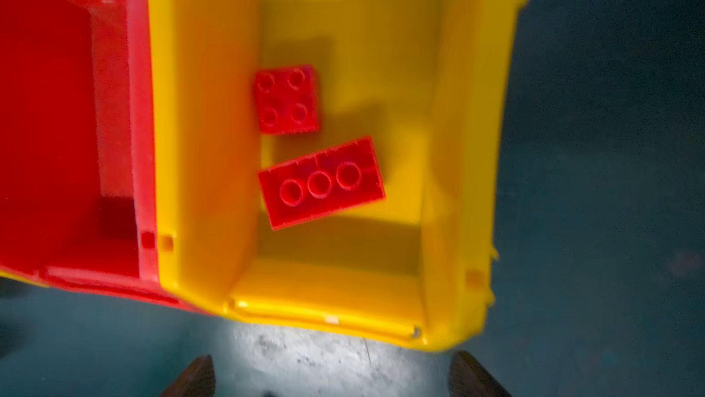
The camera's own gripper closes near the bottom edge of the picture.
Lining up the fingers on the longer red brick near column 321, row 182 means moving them 0cm to the left and 3cm up.
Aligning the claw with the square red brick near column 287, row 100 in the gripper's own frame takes 2cm to the left and 7cm up.
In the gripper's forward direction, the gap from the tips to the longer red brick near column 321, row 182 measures 8cm.
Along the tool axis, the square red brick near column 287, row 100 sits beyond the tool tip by 10cm.
